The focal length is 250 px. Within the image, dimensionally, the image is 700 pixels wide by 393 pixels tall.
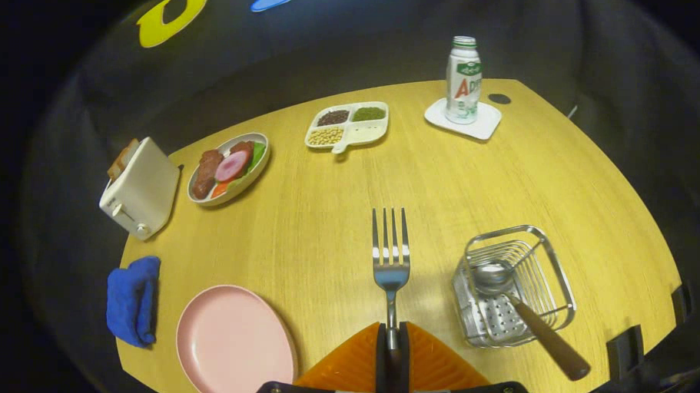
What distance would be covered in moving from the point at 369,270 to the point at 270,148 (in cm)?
38.0

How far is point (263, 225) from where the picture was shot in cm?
37.1

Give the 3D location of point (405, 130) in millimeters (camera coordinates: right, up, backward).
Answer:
(100, 145, -449)

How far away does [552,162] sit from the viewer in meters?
0.322

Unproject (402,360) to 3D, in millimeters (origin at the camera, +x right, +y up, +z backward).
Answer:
(20, -84, -86)

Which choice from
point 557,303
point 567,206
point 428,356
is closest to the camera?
point 428,356

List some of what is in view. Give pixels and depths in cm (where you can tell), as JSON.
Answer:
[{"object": "wire cutlery holder", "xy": [516, 283]}, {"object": "counter", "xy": [436, 179], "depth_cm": 35.2}, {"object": "pink plate", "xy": [233, 345], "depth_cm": 23.8}, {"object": "blue cloth", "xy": [133, 301]}, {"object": "spoon", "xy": [528, 314]}]

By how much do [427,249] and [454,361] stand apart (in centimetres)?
21.0

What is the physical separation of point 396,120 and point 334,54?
0.277 meters

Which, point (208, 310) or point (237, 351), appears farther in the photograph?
point (208, 310)

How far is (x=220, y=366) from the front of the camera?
21.7 centimetres

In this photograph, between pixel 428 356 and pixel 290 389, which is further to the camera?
pixel 428 356

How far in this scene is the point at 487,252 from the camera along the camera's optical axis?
206mm

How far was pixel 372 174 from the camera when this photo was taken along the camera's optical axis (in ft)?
1.277

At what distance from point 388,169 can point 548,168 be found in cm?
27.7

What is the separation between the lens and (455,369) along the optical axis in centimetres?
7.0

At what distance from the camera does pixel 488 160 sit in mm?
355

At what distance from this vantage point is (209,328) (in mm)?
256
